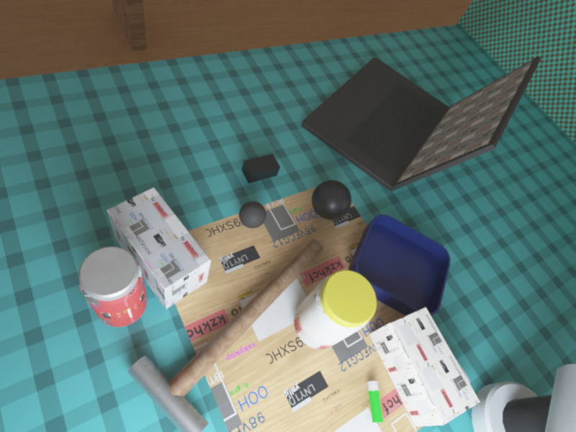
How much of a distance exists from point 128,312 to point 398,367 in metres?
0.358

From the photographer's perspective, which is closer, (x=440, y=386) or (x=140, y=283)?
(x=140, y=283)

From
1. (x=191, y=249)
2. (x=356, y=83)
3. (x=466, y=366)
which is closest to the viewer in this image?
(x=191, y=249)

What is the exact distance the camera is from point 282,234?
1.996 feet

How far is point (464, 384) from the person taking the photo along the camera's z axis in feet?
1.598

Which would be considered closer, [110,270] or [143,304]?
[110,270]

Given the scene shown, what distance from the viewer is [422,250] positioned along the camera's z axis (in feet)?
2.163

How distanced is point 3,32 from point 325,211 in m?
1.767

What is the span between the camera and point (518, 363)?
1.964ft

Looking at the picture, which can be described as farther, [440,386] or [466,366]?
[466,366]

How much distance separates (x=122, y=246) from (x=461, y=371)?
0.487 metres

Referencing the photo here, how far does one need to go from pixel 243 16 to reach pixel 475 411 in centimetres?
211.1

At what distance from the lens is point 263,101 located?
74.9 cm

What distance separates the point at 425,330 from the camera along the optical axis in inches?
20.15

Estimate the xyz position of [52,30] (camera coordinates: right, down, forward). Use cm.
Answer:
(-104.0, -81.7, 165.4)

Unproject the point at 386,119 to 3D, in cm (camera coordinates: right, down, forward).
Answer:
(20.9, -20.4, 79.6)

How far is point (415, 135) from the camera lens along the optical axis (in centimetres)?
79.5

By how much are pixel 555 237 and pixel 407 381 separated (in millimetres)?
499

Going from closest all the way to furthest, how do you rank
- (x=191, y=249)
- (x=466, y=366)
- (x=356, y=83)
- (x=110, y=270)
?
(x=110, y=270)
(x=191, y=249)
(x=466, y=366)
(x=356, y=83)

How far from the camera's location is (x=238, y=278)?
55.3 centimetres

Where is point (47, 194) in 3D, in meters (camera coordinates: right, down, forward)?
(-0.349, -0.032, 0.545)

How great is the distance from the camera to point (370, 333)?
1.823ft

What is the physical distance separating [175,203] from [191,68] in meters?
0.315
